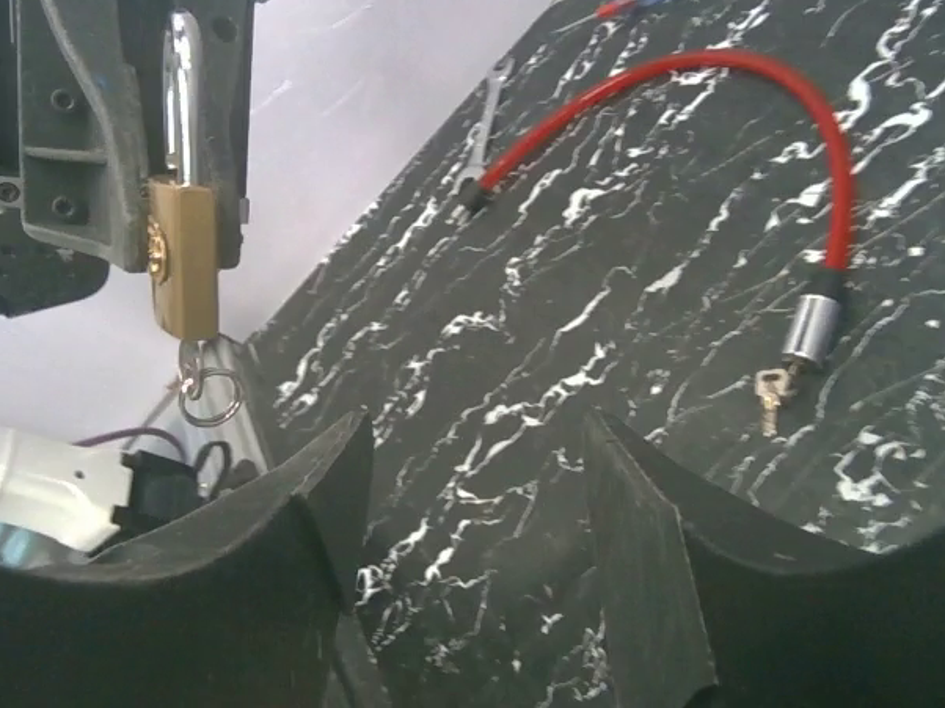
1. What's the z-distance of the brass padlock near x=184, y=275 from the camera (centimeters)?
It's roughly 13.9 centimeters from the lens.
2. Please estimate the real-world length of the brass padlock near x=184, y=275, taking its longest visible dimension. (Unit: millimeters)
I'd put the brass padlock near x=184, y=275 at 32 millimeters.
